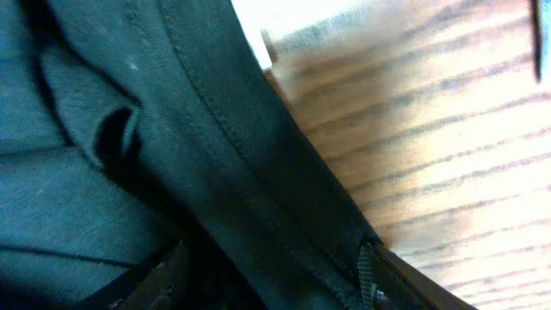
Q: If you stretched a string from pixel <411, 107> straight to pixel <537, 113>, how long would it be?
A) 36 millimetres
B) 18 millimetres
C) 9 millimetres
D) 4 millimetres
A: A) 36 millimetres
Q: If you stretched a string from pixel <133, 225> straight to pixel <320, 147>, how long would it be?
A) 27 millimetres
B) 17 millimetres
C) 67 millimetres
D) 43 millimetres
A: C) 67 millimetres
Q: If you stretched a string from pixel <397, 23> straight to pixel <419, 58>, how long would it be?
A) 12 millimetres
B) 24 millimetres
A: A) 12 millimetres
